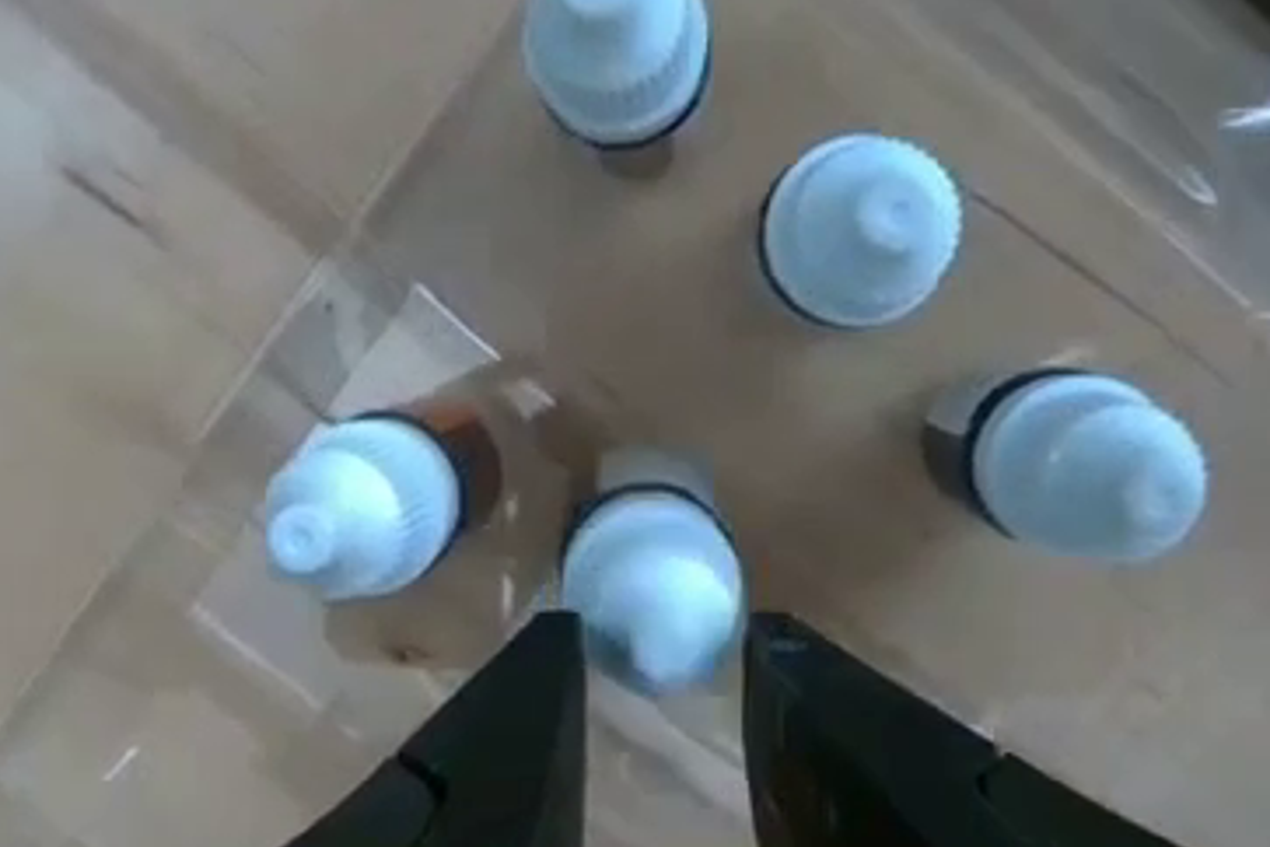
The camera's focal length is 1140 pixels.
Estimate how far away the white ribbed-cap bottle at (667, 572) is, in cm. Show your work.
Physical size ≈ 1.7 cm
Edges: (565, 572), (739, 572)
Size in the image = 739 - 565 = 174 px
Distance from the camera = focal length × physical size / size in the image = 1140 × 1.7 / 174 = 11.1 cm
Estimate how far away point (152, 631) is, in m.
0.157
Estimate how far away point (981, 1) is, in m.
0.133
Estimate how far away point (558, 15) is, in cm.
9.4
